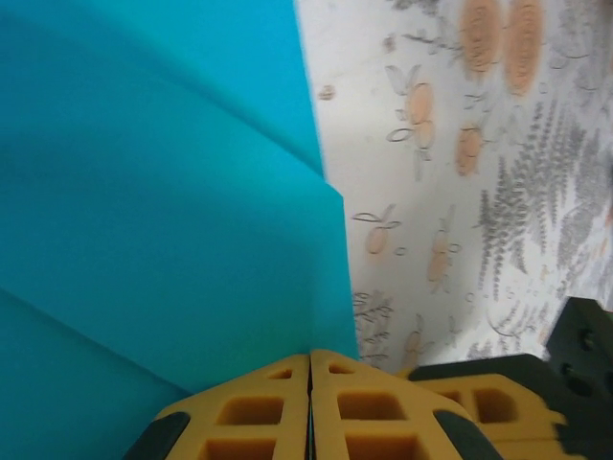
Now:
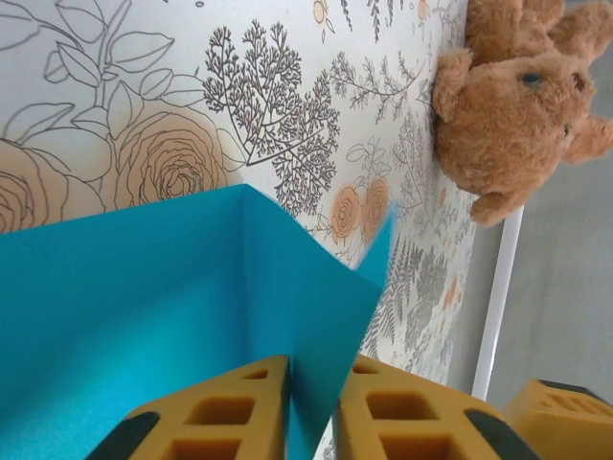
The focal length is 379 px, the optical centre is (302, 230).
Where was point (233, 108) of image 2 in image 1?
out of view
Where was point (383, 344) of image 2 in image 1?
[531, 251]
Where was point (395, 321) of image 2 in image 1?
[546, 224]
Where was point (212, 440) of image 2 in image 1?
on the gripper
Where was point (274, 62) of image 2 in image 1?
out of view
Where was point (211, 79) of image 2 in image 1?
out of view
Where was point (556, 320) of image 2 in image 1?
out of view
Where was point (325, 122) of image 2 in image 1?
out of view
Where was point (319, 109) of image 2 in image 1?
out of view
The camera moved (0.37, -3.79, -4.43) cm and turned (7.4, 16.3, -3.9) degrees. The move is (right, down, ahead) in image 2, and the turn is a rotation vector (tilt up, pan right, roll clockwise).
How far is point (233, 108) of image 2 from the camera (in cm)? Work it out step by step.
In image 1: out of view, so can't triangulate
Depth ≈ 11.3 cm
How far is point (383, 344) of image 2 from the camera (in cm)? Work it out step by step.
In image 1: (531, 251)
Lens distortion: small
Without the rotation = (531, 251) rotated by (-7.4, -16.3, 3.9) degrees = (402, 306)
Disparity in y = 306 − 344 = -38 px
Pixels from centre = 306 − 230 = 76 px
Depth = (focal length × move down − pixels from centre × move ahead) / disparity = (379 × (-3.79) − 76 × (-4.43)) / (-38) = (-1436.41 − (-336.68)) / (-38) = -1099.73 / (-38) = 28.9 cm
